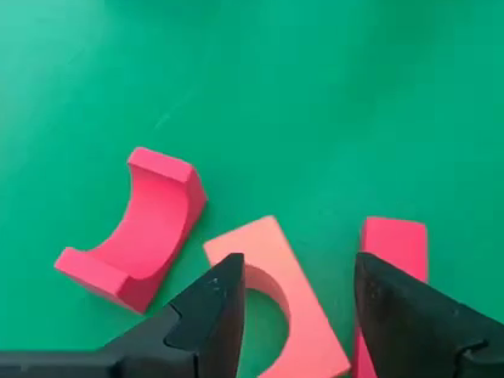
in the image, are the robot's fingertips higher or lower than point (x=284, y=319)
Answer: higher
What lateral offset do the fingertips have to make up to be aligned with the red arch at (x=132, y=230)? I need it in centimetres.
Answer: left 6.7
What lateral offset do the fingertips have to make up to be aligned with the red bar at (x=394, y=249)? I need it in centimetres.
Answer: right 4.0
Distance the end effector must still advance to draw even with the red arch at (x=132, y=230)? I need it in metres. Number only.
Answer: 0.061
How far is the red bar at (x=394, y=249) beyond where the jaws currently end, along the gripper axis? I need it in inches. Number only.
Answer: 1.6
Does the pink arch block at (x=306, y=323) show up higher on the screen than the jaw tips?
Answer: no
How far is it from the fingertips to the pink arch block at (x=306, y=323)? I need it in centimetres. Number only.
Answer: 3.1
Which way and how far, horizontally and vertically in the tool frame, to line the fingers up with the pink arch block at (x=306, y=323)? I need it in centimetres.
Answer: right 0.5, down 2.7
